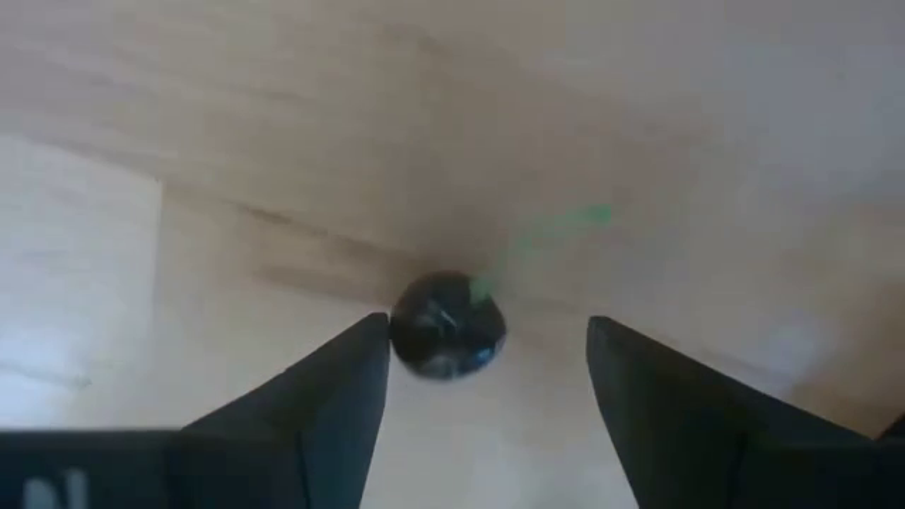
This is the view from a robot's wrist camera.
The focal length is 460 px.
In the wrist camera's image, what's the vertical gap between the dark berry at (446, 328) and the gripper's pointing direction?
Up: 6 mm
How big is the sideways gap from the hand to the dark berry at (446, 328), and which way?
Left: 12 mm
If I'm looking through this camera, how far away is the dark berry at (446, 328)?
98 mm
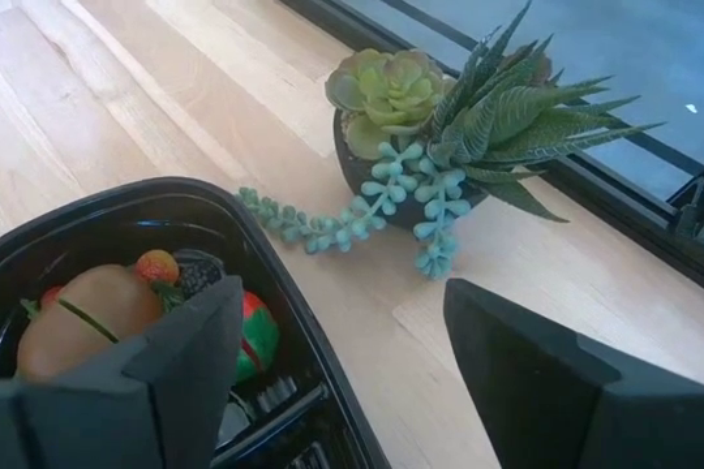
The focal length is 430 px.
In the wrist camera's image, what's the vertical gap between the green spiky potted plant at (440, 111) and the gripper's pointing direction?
Up: 39 mm
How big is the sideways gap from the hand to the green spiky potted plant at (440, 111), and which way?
Right: 51 mm
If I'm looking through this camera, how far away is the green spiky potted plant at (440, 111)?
200 mm
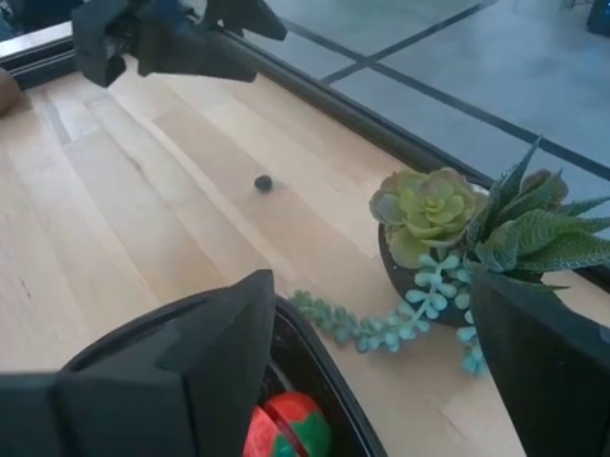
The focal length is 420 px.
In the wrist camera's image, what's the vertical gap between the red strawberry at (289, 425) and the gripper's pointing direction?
Down: 104 mm
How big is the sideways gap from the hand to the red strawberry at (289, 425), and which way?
Left: 34 mm
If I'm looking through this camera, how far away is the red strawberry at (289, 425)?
199 mm
